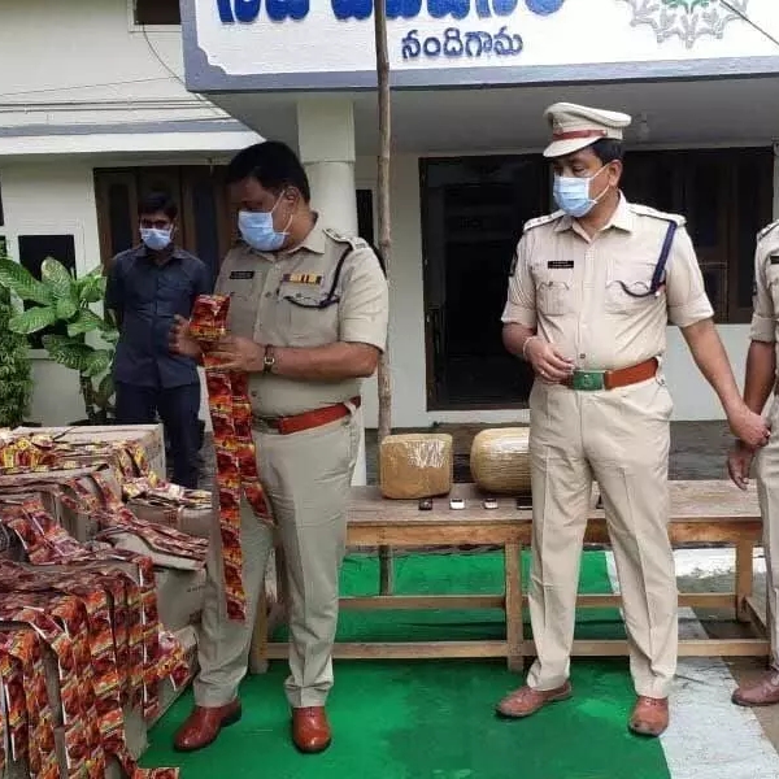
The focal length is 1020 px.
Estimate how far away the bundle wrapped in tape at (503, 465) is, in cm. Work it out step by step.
Edge pixels: (499, 427), (499, 494)
True size ~ 25.9 cm
Size in pixels = 494 - 427 = 67 px
Depth = focal length * true size / size in pixels = 1020 * 25.9 / 67 = 394.3 cm
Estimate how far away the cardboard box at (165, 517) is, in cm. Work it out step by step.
Edge pixels: (130, 508), (212, 516)
True size ~ 33.9 cm
Size in pixels = sqrt((212 - 130)**2 + (516 - 508)**2) = 82 px
Depth = focal length * true size / size in pixels = 1020 * 33.9 / 82 = 421.7 cm
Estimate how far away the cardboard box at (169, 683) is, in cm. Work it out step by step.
Edge pixels: (165, 630), (151, 725)
True size ~ 33.6 cm
Size in pixels = sqrt((165 - 151)**2 + (725 - 630)**2) = 96 px
Depth = focal length * true size / size in pixels = 1020 * 33.6 / 96 = 357.0 cm
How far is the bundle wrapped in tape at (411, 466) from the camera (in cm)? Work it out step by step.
Edge pixels: (378, 466), (453, 466)
True size ~ 29.0 cm
Size in pixels = 453 - 378 = 75 px
Depth = focal length * true size / size in pixels = 1020 * 29.0 / 75 = 394.4 cm
